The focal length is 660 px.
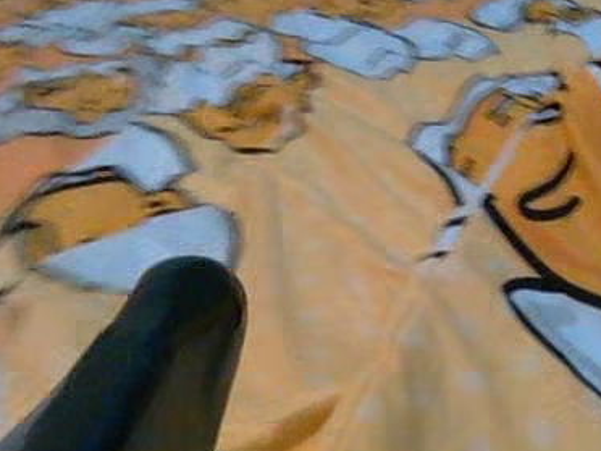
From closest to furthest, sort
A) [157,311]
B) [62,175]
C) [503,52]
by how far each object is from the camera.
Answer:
[157,311]
[62,175]
[503,52]

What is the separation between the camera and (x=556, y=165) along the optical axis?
0.32m

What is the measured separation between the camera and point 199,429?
88mm

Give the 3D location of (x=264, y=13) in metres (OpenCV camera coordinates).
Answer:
(-0.041, -0.254, 0.814)

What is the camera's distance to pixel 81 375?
0.07m

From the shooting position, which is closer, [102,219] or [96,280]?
[96,280]

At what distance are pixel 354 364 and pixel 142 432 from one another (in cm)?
20.6

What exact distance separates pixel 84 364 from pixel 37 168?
0.46 meters

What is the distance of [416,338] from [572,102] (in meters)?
0.15

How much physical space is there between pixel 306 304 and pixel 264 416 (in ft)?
0.26

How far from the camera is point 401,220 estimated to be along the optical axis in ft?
1.22

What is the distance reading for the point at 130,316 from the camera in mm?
85

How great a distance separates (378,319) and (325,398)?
2.38 inches

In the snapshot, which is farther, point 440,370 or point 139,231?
point 139,231

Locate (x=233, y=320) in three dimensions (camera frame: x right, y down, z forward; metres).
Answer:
(-0.010, 0.015, 0.102)

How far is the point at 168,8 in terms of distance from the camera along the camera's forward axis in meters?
0.88

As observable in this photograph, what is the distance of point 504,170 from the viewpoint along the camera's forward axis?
323mm

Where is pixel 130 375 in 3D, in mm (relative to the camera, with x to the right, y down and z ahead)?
(-18, 16, 72)

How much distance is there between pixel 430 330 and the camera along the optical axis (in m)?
0.28

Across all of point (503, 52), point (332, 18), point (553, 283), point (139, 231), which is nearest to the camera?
point (553, 283)

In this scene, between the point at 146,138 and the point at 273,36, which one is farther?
the point at 273,36

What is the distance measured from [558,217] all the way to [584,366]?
0.250ft

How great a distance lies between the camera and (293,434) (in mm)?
235
